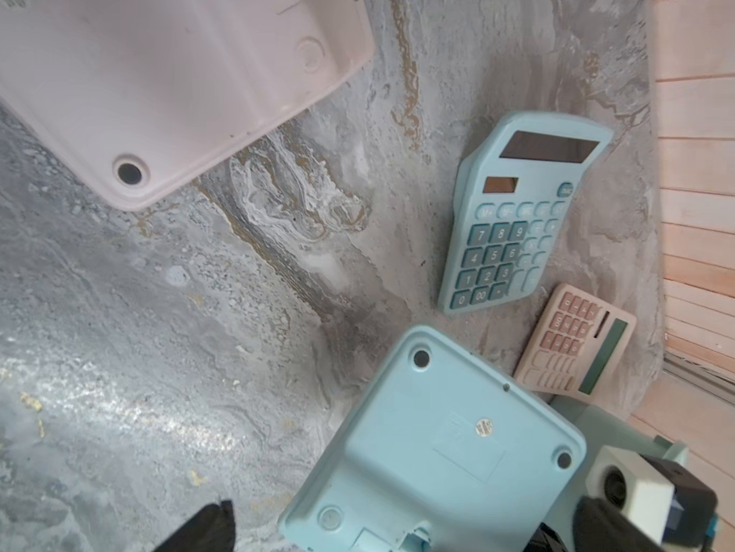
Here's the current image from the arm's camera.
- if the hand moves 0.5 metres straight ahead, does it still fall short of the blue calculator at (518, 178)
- no
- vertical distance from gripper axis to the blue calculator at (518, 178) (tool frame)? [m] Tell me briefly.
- Roughly 0.051 metres up.
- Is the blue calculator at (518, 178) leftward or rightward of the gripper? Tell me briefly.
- Confirmed: right.
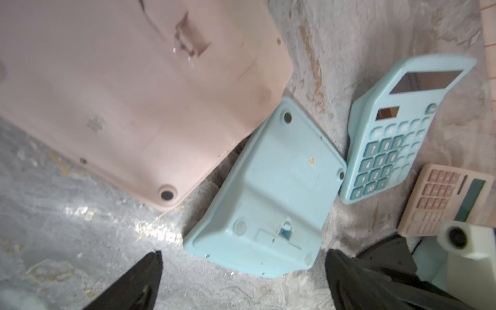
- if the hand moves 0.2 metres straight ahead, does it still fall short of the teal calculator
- no
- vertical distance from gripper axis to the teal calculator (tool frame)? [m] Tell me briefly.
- Roughly 0.050 metres up.
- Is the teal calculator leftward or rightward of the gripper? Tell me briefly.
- Confirmed: right.
